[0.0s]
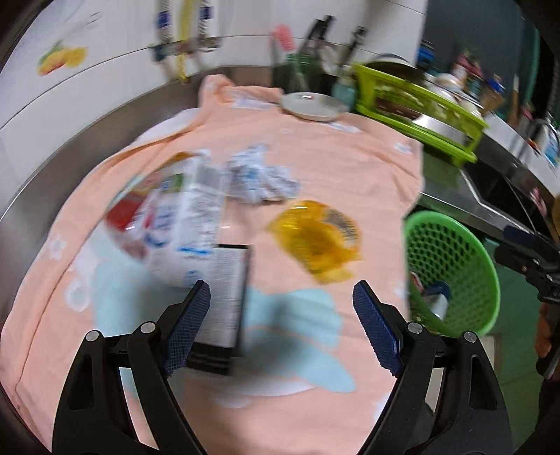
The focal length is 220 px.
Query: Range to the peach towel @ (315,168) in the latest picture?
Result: about 34.9 cm
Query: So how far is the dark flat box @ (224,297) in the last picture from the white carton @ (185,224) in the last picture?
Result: about 7.3 cm
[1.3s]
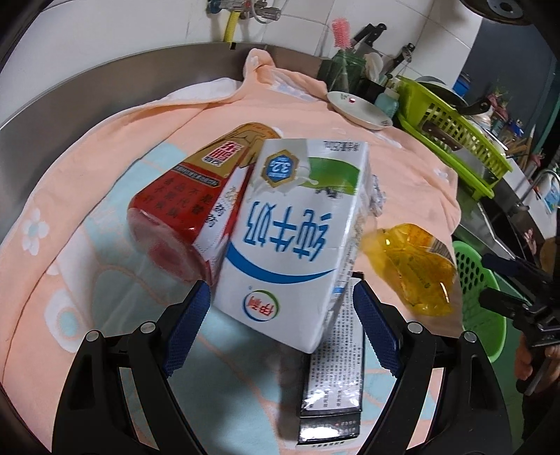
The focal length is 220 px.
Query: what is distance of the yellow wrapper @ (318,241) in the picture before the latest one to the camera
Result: about 21.5 cm
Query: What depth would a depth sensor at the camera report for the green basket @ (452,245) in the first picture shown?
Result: about 37.8 cm
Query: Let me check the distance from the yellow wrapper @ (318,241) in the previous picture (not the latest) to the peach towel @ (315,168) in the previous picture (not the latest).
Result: about 17.6 cm
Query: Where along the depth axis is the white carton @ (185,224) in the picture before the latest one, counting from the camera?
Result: about 15.7 cm
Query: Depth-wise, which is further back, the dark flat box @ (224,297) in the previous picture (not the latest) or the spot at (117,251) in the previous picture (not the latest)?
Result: the spot at (117,251) in the previous picture (not the latest)
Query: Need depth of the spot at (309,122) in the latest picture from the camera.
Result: about 36.6 cm
